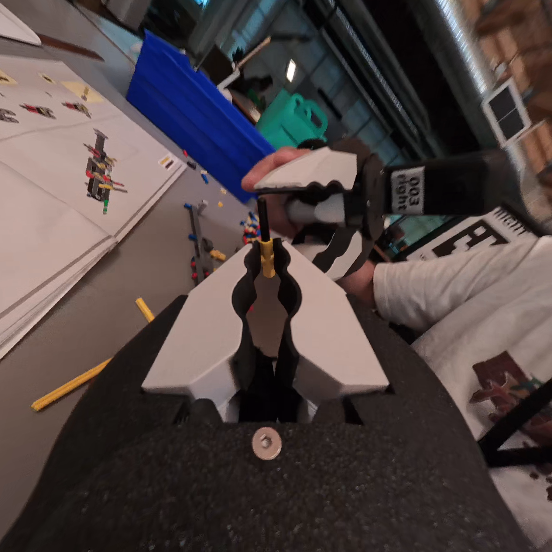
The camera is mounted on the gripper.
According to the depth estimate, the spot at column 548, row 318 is 12.8 inches from the camera.
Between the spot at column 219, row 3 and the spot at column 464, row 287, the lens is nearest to the spot at column 464, row 287.
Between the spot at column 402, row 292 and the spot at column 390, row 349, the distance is 16.9 inches.
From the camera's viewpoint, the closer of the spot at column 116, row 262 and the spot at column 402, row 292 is the spot at column 116, row 262.
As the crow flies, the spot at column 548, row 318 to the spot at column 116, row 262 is 19.7 inches.
